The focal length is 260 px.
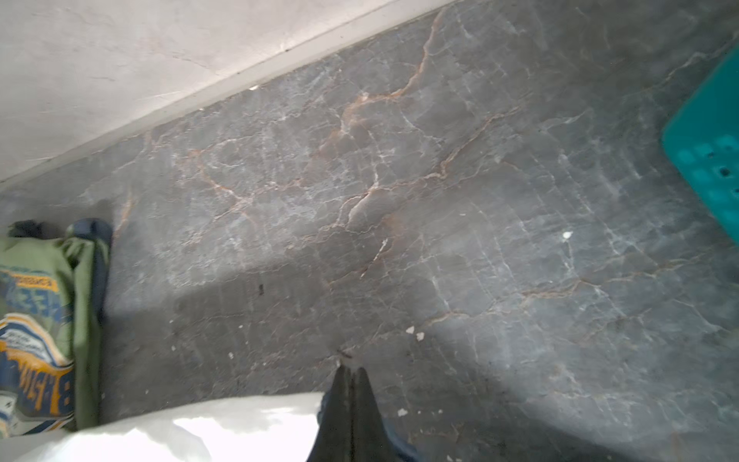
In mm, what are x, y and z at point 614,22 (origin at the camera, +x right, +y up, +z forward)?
(152, 114, 152)

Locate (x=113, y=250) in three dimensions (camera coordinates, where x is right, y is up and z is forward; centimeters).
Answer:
(-27.1, -2.0, 29.0)

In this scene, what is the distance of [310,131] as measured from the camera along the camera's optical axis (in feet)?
0.70

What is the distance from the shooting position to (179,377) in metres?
0.25

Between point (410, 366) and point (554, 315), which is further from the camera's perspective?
point (410, 366)

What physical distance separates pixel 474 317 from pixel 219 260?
21.7 cm

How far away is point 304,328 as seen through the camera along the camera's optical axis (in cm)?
20.8

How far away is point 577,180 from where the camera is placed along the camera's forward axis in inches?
6.05

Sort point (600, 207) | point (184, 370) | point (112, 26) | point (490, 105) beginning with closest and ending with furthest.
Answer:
point (600, 207), point (490, 105), point (112, 26), point (184, 370)

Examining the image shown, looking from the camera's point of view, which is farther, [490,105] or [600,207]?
[490,105]

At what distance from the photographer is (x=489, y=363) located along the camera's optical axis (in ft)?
0.54

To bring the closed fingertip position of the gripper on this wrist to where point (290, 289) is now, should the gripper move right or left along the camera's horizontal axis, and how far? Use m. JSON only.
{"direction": "left", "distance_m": 0.053}

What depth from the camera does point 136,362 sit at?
0.880ft

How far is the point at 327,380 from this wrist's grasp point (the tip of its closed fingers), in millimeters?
122

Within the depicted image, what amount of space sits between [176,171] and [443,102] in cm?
25.8

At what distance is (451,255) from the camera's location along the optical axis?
0.17 meters

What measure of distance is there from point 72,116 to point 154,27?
17.2 centimetres

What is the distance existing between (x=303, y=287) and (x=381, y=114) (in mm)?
141

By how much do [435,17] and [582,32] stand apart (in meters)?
0.09

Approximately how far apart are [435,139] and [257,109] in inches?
6.26

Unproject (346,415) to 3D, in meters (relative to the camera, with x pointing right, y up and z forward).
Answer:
(-0.002, -0.046, 0.069)

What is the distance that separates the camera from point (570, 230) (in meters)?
0.15

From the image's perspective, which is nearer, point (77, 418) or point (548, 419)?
point (548, 419)

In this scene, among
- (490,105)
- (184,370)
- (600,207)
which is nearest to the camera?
(600,207)

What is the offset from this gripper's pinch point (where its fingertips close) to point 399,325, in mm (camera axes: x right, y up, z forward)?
(32, -13, 89)

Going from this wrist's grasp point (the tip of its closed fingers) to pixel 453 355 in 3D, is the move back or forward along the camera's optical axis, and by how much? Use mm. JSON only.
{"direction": "forward", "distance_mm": 77}

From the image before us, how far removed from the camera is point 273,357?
0.708 ft
